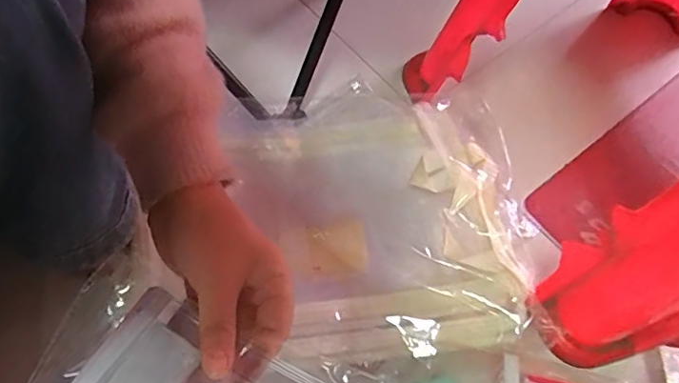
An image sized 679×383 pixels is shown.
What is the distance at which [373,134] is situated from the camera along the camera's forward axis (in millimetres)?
591

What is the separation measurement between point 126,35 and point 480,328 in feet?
1.292

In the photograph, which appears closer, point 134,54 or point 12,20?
point 12,20

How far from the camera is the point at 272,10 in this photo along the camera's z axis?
72.8 centimetres

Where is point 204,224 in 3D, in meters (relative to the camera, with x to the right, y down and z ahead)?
(-0.076, 0.018, 0.301)

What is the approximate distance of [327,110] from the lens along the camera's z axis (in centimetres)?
60.6

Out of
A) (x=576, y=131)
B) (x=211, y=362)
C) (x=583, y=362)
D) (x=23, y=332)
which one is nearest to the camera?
(x=211, y=362)

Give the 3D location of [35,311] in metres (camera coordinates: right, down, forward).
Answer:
(-0.284, 0.112, 0.487)

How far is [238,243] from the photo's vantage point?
306 millimetres

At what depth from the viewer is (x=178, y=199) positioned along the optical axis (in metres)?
0.304

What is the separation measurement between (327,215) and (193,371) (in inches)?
11.22

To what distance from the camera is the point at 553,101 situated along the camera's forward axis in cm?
71.9

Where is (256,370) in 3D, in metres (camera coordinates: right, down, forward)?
(-0.045, 0.095, 0.291)

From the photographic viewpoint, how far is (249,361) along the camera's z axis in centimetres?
29.3

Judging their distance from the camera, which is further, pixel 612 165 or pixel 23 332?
pixel 612 165

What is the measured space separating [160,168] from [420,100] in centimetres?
37.1

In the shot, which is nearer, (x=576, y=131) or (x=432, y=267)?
(x=432, y=267)

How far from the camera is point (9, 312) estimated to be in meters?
0.479

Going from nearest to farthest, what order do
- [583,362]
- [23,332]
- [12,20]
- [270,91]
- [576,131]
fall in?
[12,20] → [23,332] → [583,362] → [270,91] → [576,131]

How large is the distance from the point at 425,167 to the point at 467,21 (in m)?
0.179

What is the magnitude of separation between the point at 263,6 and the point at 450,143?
33.0cm

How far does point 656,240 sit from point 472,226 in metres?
0.152

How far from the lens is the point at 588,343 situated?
53.7cm
